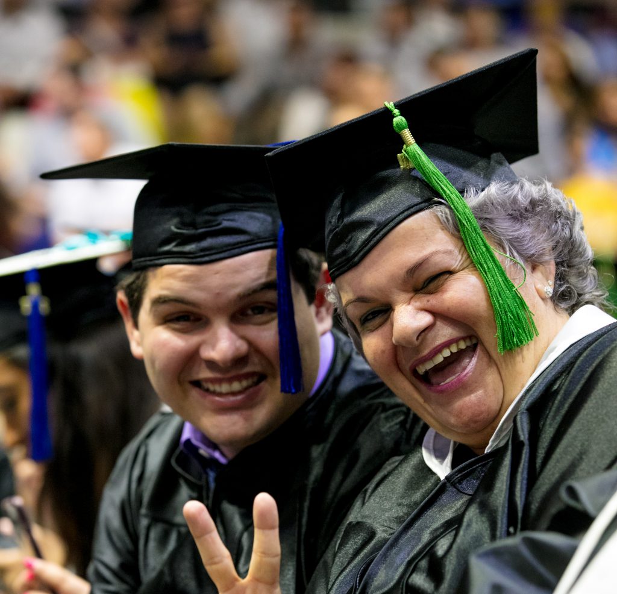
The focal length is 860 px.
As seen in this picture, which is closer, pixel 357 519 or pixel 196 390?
pixel 357 519

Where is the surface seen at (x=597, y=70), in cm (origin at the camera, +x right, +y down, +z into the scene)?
(221, -174, 656)

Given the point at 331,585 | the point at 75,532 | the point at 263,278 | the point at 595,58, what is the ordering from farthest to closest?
the point at 595,58 → the point at 75,532 → the point at 263,278 → the point at 331,585

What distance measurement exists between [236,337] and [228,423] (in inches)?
8.2

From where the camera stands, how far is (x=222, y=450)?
6.85ft

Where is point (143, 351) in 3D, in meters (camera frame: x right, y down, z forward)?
(-0.40, 0.13, 2.07)

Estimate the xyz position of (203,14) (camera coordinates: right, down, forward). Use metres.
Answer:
(-0.84, -2.27, 6.87)

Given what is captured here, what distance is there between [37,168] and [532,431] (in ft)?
18.8

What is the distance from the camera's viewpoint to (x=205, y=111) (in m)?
6.49

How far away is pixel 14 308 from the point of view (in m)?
2.88

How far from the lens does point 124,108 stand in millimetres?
6391

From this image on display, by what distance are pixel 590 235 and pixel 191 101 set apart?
3208mm

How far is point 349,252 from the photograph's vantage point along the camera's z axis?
1527mm

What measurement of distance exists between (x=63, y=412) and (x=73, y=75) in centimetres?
439

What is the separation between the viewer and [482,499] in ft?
4.32

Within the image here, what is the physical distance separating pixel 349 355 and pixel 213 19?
5.39m

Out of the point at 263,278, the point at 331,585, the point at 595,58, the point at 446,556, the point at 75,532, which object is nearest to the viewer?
the point at 446,556

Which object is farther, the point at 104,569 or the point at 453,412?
the point at 104,569

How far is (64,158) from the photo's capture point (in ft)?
20.8

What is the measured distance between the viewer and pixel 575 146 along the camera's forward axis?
5836mm

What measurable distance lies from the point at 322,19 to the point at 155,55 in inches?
54.7

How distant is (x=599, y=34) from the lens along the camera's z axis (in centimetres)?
680

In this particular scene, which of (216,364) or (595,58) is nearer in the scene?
(216,364)
